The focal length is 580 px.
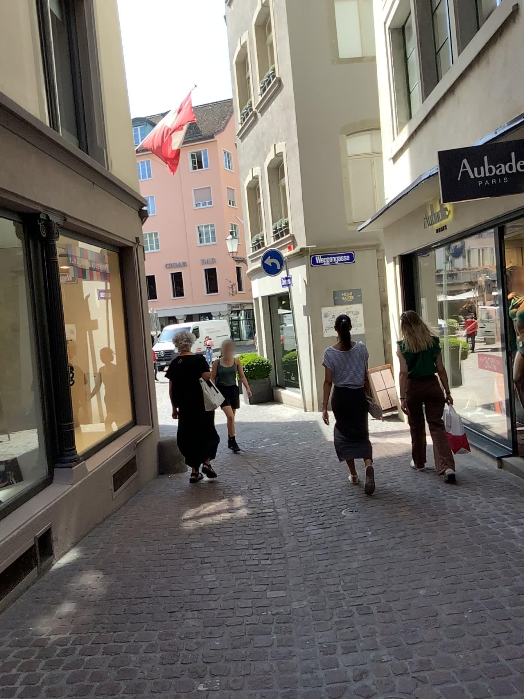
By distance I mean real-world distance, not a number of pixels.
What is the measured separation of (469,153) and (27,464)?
158 inches

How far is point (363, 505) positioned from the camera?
4852 mm

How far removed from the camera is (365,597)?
3146 mm

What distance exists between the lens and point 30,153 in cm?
407

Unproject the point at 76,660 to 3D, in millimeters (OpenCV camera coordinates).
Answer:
(-875, 1468, 2721)

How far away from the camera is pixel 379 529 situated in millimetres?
4207

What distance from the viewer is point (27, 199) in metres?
3.93

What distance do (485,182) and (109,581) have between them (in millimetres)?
3687

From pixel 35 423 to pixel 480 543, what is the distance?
333 centimetres

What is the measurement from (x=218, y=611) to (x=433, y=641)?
1.14 m

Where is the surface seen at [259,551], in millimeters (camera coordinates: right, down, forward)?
(-26, 1412, 4016)

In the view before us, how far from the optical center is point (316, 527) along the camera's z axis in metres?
4.44

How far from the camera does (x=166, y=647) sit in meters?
2.79

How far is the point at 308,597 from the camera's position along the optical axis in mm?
3227

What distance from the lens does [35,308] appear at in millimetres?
4449

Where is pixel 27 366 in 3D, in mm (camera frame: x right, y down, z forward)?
(-1827, 143, 4496)
